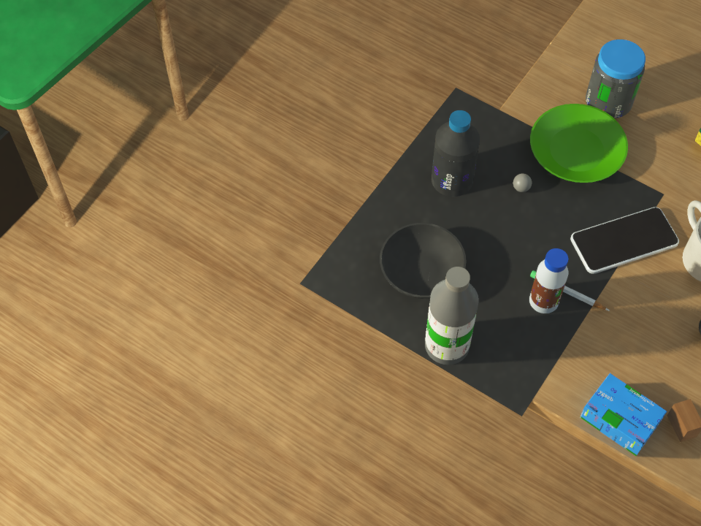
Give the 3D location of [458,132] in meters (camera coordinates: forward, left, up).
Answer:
(1.596, -0.153, 0.184)

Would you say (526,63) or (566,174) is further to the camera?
(526,63)

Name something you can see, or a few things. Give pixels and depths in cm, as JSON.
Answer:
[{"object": "bottle", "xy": [451, 318], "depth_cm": 145.0}, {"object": "box", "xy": [623, 414], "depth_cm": 148.9}]

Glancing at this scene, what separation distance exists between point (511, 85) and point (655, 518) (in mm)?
1101

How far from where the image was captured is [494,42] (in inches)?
111.47

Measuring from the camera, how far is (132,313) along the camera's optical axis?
245.0 centimetres

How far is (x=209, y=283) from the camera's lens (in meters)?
2.487

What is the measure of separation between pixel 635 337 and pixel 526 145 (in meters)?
0.355

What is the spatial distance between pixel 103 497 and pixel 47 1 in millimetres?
1004

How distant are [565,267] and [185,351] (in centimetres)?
110.9

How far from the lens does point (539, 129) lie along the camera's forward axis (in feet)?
5.738

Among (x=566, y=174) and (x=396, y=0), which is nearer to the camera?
(x=566, y=174)

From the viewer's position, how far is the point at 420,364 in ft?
7.829

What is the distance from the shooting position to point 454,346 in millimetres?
1518

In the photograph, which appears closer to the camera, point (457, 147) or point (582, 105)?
point (457, 147)

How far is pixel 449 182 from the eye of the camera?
65.96 inches

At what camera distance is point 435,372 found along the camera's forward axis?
237.8 centimetres

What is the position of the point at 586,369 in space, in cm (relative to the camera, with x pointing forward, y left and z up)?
(156.3, -32.6, -14.7)
